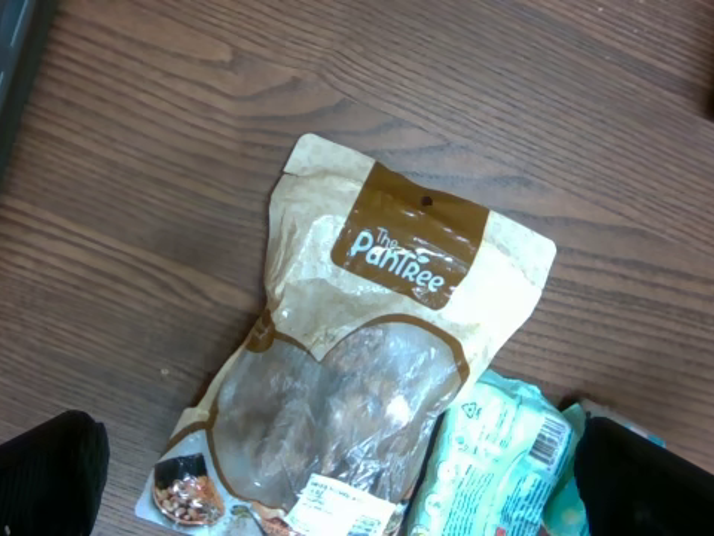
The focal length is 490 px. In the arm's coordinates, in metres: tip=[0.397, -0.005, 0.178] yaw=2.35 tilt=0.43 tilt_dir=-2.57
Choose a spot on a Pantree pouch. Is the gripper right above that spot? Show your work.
Pantree pouch: at (403, 273)
Where the gripper would land: (304, 326)
Gap right in the picture ≈ 0.051 m
Gap up in the picture ≈ 0.026 m
Picture right, in the arm's axes = (cos(yaw), sin(yaw)) = (cos(2.35), sin(2.35)) = (-0.703, 0.711)
Picture up, in the arm's axes = (-sin(yaw), cos(yaw)) = (-0.711, -0.703)
Move = gap right * picture right + gap up * picture up = 0.051 * (-0.703, 0.711) + 0.026 * (-0.711, -0.703) = (-0.054, 0.018) m
New position = tip + move = (0.397, -0.005) + (-0.054, 0.018) = (0.343, 0.013) m
Distance to move = sqrt((-0.054)^2 + 0.018^2) = 0.057 m
Lined up (within 0.02 m)? 0.057 >= 0.02, so no
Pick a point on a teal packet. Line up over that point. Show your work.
Teal packet: at (500, 456)
Where the gripper would land: (304, 326)
Gap right in the picture ≈ 0.110 m
Gap up in the picture ≈ -0.076 m
Picture right, in the arm's axes = (cos(yaw), sin(yaw)) = (cos(2.35), sin(2.35)) = (-0.703, 0.711)
Picture up, in the arm's axes = (-sin(yaw), cos(yaw)) = (-0.711, -0.703)
Move = gap right * picture right + gap up * picture up = 0.110 * (-0.703, 0.711) + (-0.076) * (-0.711, -0.703) = (-0.023, 0.132) m
New position = tip + move = (0.397, -0.005) + (-0.023, 0.132) = (0.374, 0.127) m
Distance to move = sqrt((-0.023)^2 + 0.132^2) = 0.134 m
Lined up before the move (within 0.02 m)? 0.134 >= 0.02, so no
